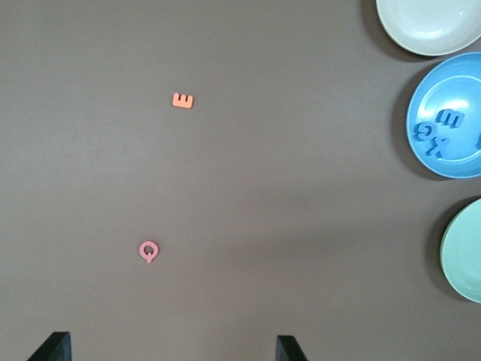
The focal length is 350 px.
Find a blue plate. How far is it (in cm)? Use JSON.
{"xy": [443, 112], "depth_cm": 57.9}
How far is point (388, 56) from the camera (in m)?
0.57
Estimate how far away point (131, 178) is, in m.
0.60
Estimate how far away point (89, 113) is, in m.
0.58
